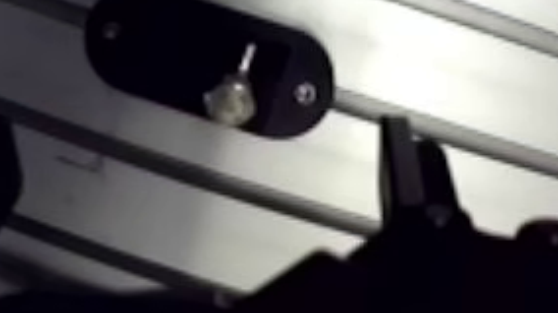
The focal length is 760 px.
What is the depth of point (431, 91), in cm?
31.1
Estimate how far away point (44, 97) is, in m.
0.31
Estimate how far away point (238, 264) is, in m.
0.32
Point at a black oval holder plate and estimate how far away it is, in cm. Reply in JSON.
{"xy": [167, 42], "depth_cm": 29.7}
